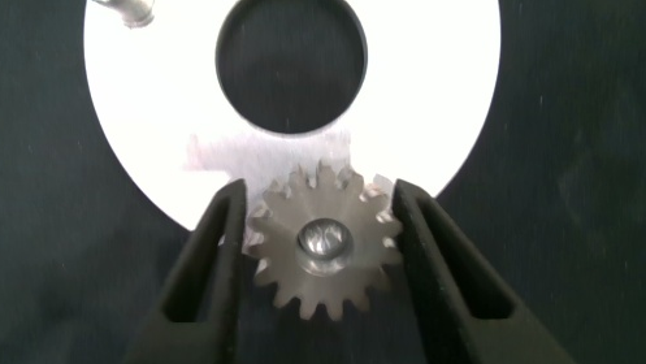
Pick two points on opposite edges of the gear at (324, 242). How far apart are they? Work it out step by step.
Actual size ≈ 3.6 cm
Opposite edges: (324, 165), (324, 304)
Size in pixels = 304 - 165 = 139 px
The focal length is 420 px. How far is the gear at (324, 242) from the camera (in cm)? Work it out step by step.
Distance = focal length × actual size / size in pixels = 420 × 3.6 / 139 = 10.9 cm
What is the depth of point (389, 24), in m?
0.136
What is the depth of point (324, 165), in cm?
11.0
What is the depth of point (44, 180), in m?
0.158
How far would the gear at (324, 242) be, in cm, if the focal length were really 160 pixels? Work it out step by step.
Distance = focal length × actual size / size in pixels = 160 × 3.6 / 139 = 4.1 cm
